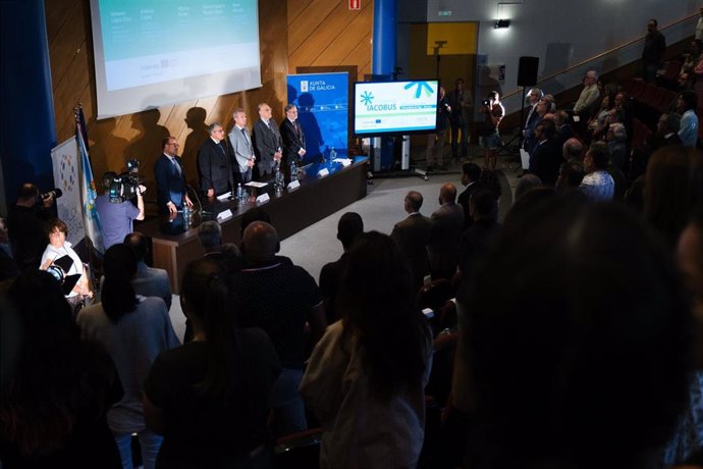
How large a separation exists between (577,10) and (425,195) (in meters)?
6.03

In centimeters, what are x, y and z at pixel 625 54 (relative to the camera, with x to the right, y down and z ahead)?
(535, -352, 1362)

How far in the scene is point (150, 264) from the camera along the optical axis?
6.32 meters

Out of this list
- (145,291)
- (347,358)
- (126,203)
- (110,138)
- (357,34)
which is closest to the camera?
(347,358)

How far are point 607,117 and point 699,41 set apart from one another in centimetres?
414

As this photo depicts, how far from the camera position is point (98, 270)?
589cm

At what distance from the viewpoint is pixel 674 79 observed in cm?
1188

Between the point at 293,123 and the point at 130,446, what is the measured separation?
242 inches

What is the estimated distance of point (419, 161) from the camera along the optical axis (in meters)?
11.9

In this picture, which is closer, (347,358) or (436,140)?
(347,358)

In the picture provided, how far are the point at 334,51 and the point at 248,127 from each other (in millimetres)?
2356

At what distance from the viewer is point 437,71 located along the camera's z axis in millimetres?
12695

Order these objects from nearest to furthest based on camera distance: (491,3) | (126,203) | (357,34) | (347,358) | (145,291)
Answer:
(347,358) → (145,291) → (126,203) → (357,34) → (491,3)

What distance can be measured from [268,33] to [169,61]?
8.08 feet

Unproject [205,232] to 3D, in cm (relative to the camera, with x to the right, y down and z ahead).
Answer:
(-90, -1, 427)

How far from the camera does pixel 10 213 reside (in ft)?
14.9

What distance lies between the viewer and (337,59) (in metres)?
10.6

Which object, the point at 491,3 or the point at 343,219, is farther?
the point at 491,3

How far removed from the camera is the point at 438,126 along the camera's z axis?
1044 centimetres

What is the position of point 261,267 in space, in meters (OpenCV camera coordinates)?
(-0.41, 0.15, 3.16)

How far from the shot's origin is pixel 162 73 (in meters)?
7.52

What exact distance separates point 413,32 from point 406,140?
2.92 m

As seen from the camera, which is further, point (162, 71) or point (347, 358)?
point (162, 71)
